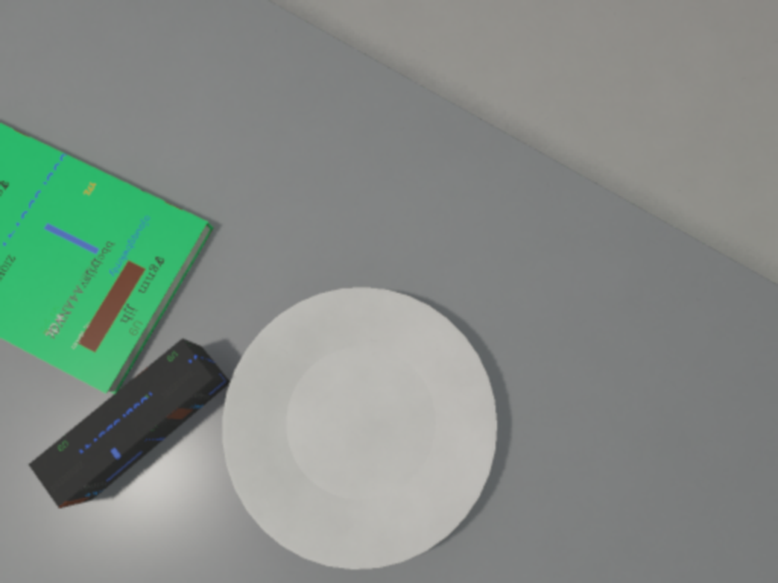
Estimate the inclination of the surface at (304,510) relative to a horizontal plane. about 28 deg
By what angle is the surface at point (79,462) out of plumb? about 90 deg
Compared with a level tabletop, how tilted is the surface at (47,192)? about 0 deg
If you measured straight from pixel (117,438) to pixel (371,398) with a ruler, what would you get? about 18.5cm
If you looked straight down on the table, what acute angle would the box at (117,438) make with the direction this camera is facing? about 52 deg
